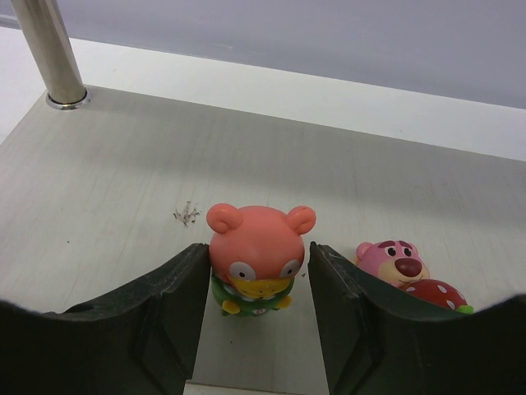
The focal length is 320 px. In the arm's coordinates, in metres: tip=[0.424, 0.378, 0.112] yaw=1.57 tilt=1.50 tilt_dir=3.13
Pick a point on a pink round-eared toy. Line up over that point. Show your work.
Pink round-eared toy: at (256, 259)
Spot straight below the gripper: (255, 237)
Offset right in the picture ≈ -0.001 m
Offset up in the picture ≈ -0.019 m
Picture right, in the arm's axes = (cos(yaw), sin(yaw)) = (cos(1.57), sin(1.57)) = (0.001, 1.000)
Picture up, in the arm's axes = (-sin(yaw), cos(yaw)) = (-1.000, 0.001)
Move = offset right × picture right + offset up × picture up = -0.001 × (0.001, 1.000) + (-0.019) × (-1.000, 0.001) = (0.019, -0.001) m
Target = tip + move = (0.424, 0.378) + (0.019, -0.001) = (0.443, 0.377) m
Distance to move = √(0.019² + (-0.001)²) = 0.019 m
Lined up before moving (within 0.02 m)? 0.019 < 0.02, so yes
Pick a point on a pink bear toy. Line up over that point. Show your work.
Pink bear toy: at (394, 262)
Spot straight below the gripper: (255, 237)
Offset right in the picture ≈ 0.069 m
Offset up in the picture ≈ -0.006 m
Picture right, in the arm's axes = (cos(yaw), sin(yaw)) = (cos(1.57), sin(1.57)) = (0.001, 1.000)
Picture up, in the arm's axes = (-sin(yaw), cos(yaw)) = (-1.000, 0.001)
Move = offset right × picture right + offset up × picture up = 0.069 × (0.001, 1.000) + (-0.006) × (-1.000, 0.001) = (0.006, 0.069) m
Target = tip + move = (0.424, 0.378) + (0.006, 0.069) = (0.430, 0.447) m
Distance to move = √(0.006² + 0.069²) = 0.069 m
Lined up before moving (within 0.02 m)? 0.069 ≥ 0.02, so no
